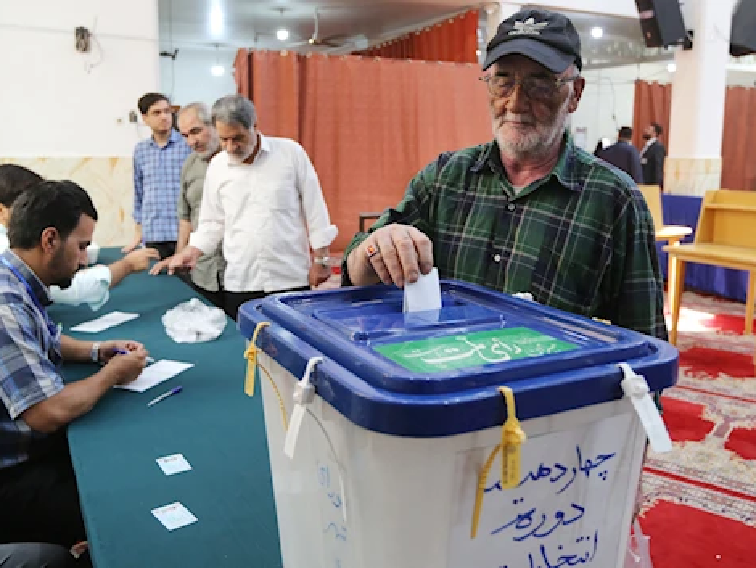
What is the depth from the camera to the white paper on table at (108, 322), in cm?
240.2
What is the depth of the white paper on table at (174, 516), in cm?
114.5
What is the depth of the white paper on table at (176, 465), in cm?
133.8
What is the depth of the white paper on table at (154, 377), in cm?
183.9
